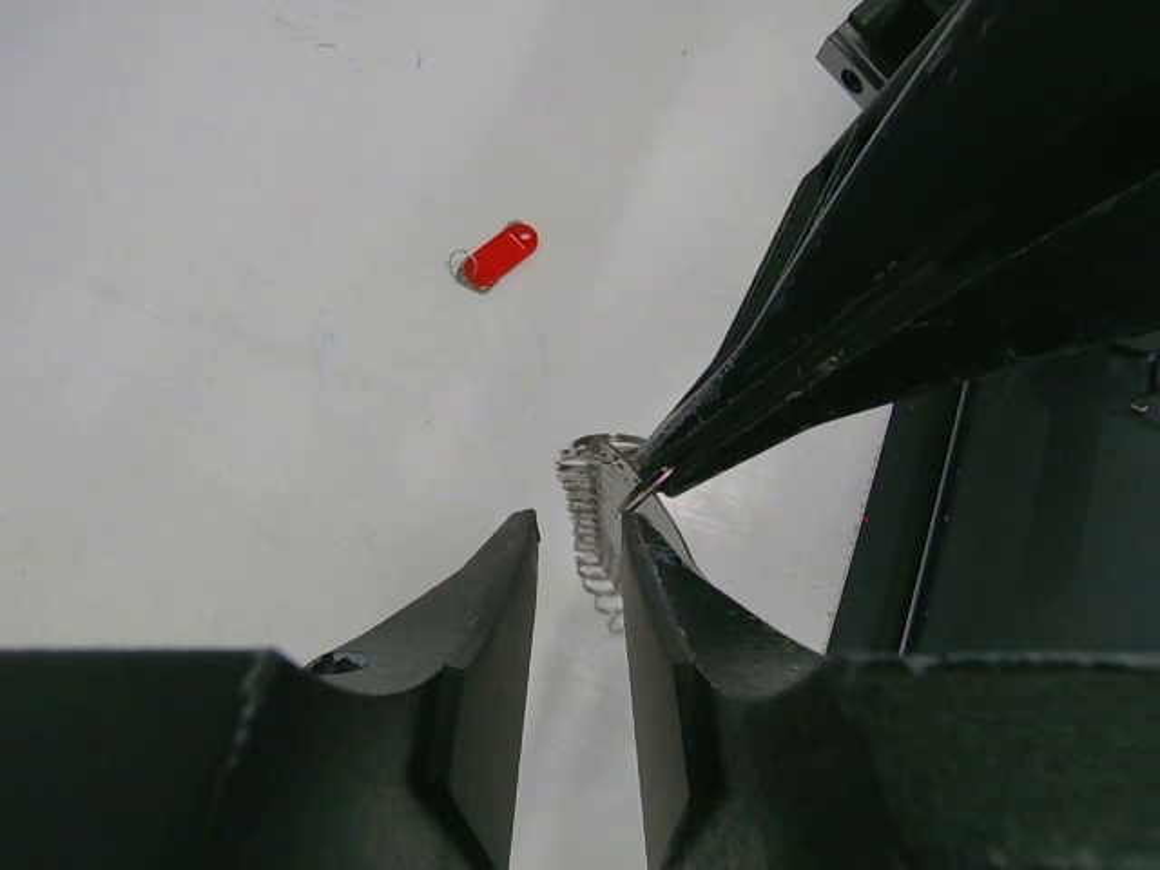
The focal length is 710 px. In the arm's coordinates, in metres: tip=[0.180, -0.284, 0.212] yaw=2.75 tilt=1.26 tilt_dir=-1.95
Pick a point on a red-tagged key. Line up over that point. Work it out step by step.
Red-tagged key: at (517, 240)
Spot straight below the gripper: (603, 637)
Gap right in the image ≈ -0.046 m
Gap up in the image ≈ 0.220 m
Image right, in the arm's axes = (cos(yaw), sin(yaw)) = (cos(2.75), sin(2.75)) = (-0.924, 0.382)
Image up, in the arm's axes = (-sin(yaw), cos(yaw)) = (-0.382, -0.924)
Move = gap right · image right + gap up · image up = -0.046 · (-0.924, 0.382) + 0.220 · (-0.382, -0.924) = (-0.042, -0.221) m
Goal = tip + move = (0.180, -0.284) + (-0.042, -0.221) = (0.138, -0.505) m
Length of the move = √((-0.042)² + (-0.221)²) = 0.225 m
Lined up already (within 0.02 m)? 0.225 ≥ 0.02, so no
